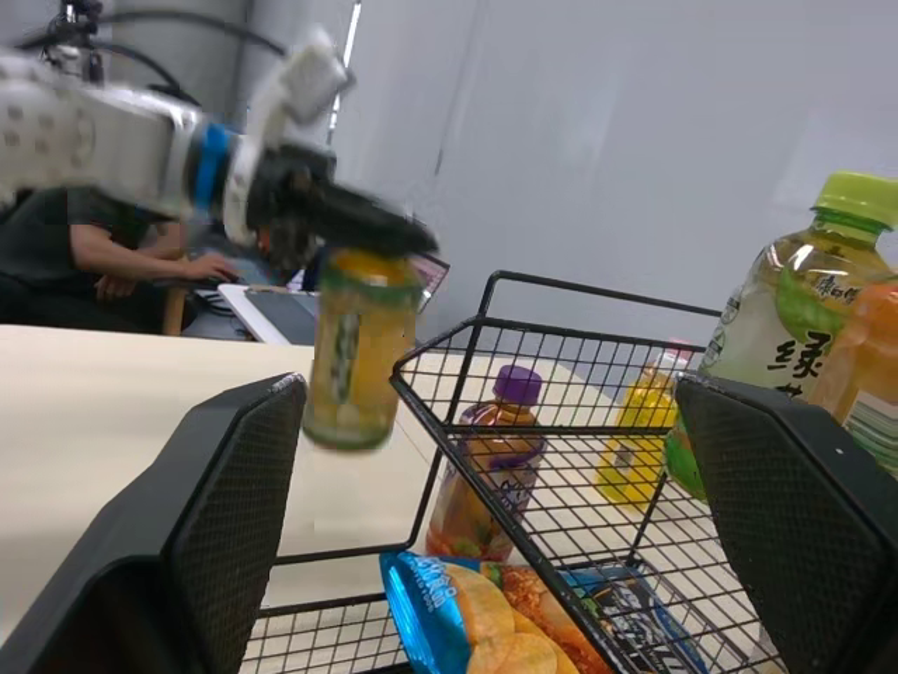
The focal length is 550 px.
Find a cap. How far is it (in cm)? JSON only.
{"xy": [519, 385], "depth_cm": 35.6}
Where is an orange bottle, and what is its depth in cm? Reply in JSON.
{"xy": [463, 530], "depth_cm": 36.3}
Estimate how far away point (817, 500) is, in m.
0.065
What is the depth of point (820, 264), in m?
0.205
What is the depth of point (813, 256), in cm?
20.9
